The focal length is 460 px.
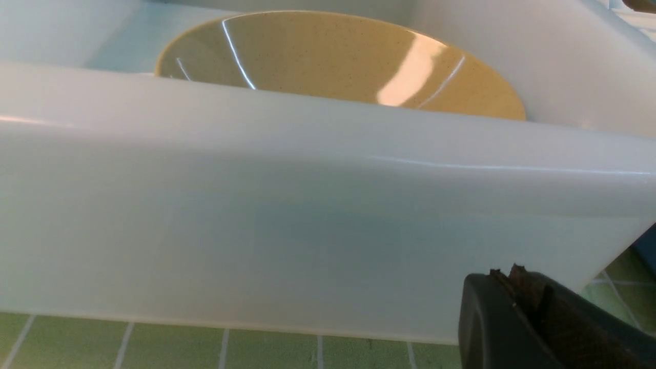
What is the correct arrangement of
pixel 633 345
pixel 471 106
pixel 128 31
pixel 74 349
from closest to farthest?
pixel 633 345 → pixel 74 349 → pixel 471 106 → pixel 128 31

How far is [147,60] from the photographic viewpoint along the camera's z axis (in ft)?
1.425

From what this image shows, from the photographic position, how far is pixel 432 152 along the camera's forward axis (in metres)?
0.133

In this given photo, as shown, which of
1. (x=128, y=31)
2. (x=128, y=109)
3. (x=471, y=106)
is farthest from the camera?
(x=128, y=31)

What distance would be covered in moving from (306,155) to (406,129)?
3.2 cm

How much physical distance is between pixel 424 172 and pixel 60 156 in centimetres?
10.0

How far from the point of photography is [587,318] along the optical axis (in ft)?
0.299

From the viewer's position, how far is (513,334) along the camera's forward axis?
88 mm

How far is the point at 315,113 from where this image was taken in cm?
13.6

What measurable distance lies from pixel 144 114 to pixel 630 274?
11.89 inches

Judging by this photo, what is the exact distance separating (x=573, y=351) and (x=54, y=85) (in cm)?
14.0

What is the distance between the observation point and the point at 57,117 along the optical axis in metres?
0.121

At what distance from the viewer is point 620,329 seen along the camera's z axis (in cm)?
8.4

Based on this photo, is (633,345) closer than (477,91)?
Yes

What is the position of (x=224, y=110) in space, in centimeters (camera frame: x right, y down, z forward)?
(-3.0, -2.2, 13.0)

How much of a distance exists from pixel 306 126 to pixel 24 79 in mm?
78

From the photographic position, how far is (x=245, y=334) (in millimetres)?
230

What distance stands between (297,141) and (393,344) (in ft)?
0.488

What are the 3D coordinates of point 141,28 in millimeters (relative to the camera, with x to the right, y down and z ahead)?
(-195, -167, 482)

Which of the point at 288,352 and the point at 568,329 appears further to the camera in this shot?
the point at 288,352

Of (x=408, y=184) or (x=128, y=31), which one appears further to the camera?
(x=128, y=31)

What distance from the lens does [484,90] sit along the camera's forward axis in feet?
1.030

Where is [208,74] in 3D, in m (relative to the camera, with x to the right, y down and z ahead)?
(-0.082, -0.078, 0.313)
